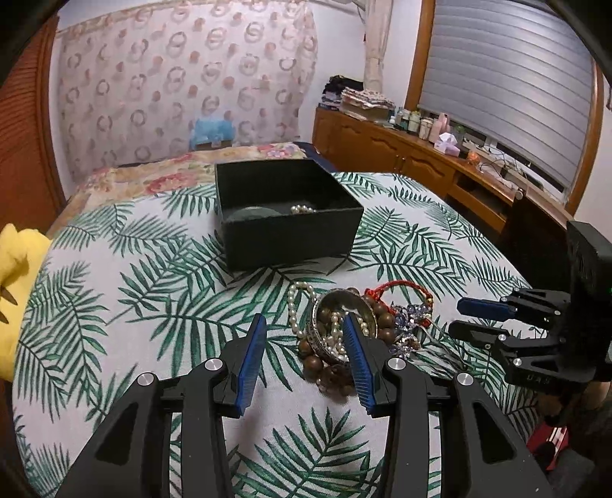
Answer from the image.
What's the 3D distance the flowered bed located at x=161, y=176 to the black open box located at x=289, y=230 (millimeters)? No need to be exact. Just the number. 1127
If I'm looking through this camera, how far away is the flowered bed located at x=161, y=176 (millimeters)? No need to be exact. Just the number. 971
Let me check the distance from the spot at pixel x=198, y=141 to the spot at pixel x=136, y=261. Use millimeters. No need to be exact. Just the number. 1851
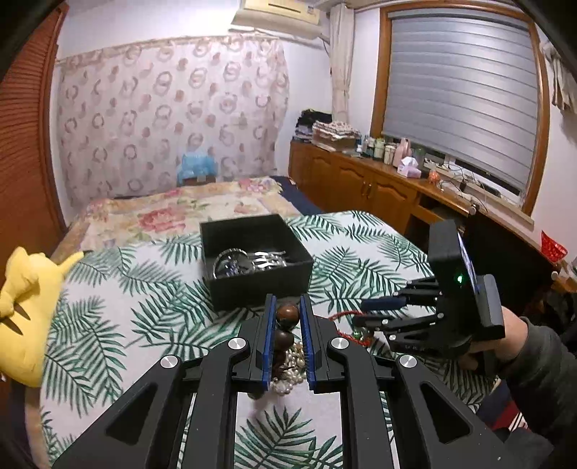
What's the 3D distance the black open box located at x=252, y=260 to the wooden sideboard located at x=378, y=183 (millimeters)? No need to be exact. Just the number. 1317
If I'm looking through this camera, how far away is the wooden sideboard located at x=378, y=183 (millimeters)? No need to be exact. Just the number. 1365
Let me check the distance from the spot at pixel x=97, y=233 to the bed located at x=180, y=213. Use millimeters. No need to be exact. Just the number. 476
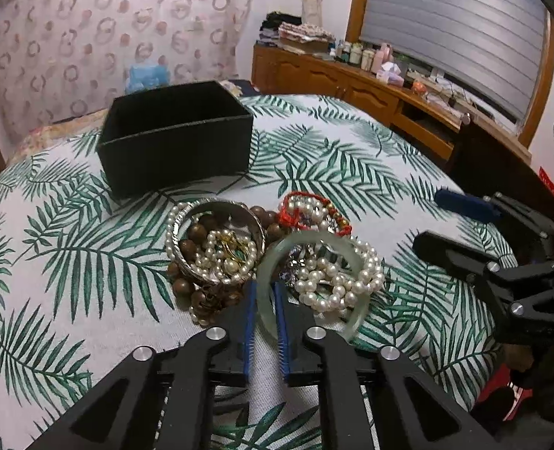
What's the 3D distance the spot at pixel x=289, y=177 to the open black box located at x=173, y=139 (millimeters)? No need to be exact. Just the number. 111
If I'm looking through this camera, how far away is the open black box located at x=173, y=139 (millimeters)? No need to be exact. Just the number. 159
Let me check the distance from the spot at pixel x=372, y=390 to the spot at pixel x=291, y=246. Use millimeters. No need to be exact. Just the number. 88
